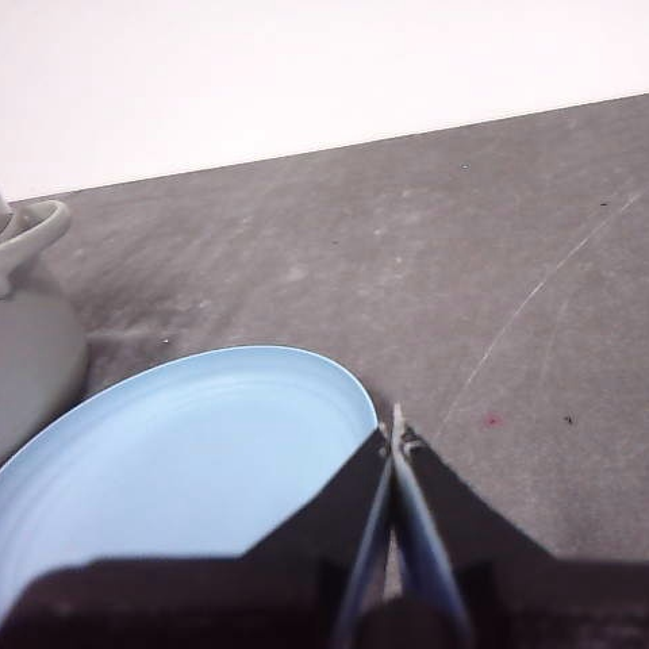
### the move, not forward, that aims the claw at the plate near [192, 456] (mm)? Leave out the unit. Positive means right and down.
(-107, +112)

### How far away does the plate sit from the point where this was shot (mm)? Leave out the unit.
326

